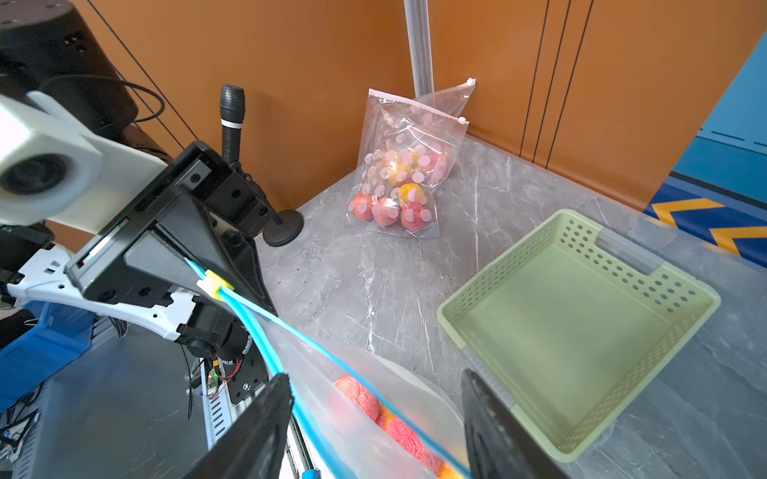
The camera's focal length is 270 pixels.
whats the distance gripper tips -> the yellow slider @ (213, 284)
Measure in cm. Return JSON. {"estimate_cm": 9.3}
